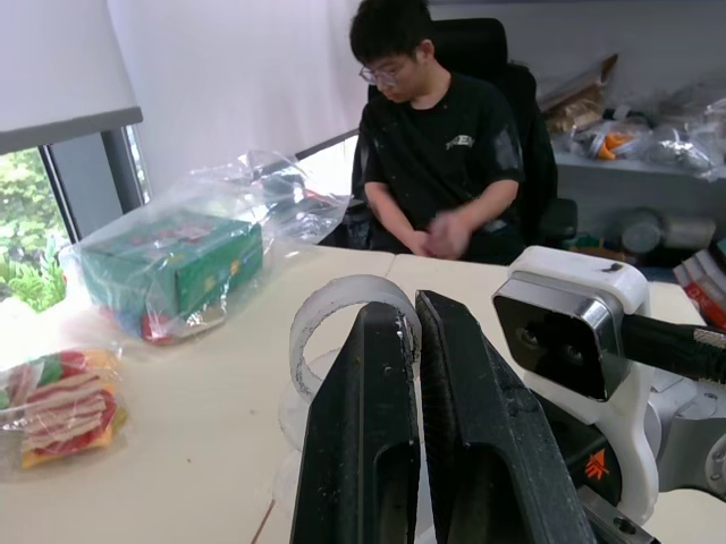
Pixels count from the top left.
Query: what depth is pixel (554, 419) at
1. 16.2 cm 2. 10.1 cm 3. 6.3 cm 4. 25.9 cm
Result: 1.
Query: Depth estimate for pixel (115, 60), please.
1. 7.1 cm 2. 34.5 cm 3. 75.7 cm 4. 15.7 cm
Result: 3.
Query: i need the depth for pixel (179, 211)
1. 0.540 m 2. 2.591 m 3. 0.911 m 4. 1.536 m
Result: 1.
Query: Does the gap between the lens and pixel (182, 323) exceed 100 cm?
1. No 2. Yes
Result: 1.
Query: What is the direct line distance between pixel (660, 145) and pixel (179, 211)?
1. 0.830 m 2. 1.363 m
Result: 2.
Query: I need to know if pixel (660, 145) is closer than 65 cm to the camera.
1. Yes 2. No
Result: 2.
